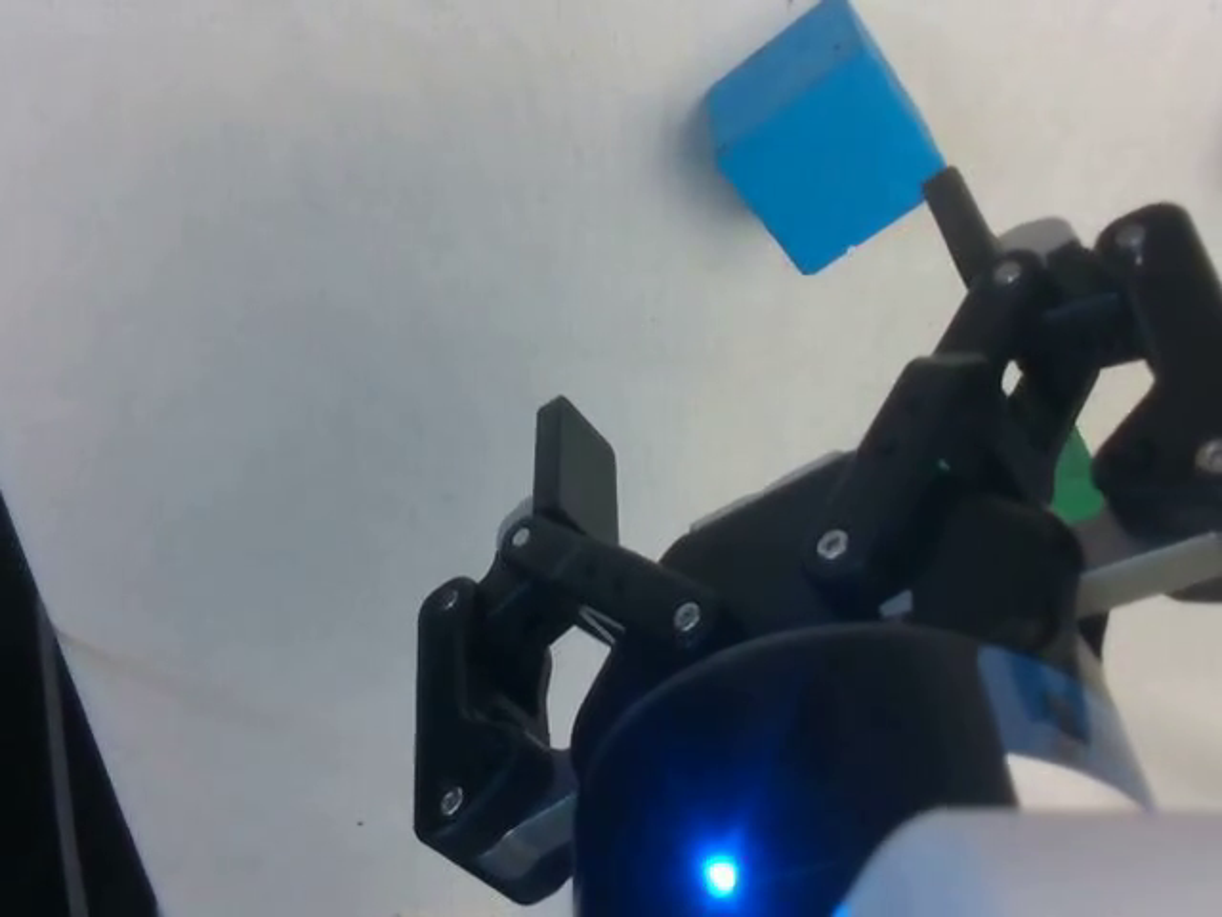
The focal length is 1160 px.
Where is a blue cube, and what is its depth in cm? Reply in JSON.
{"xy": [821, 130], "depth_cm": 31.9}
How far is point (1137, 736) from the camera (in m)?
0.55
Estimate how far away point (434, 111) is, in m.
0.37
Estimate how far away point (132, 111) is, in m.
0.37
